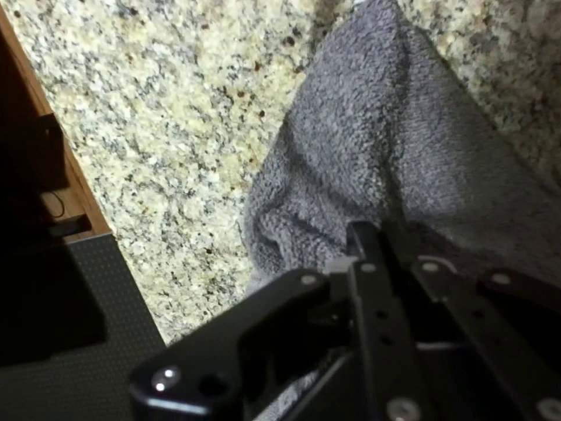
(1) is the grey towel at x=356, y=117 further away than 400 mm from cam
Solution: no
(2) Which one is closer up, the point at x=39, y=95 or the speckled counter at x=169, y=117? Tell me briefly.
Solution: The speckled counter at x=169, y=117 is nearer the lens.
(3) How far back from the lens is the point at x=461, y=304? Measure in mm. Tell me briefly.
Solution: Its depth is about 102 mm.
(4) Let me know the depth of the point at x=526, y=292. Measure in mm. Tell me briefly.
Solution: Estimated at 112 mm.
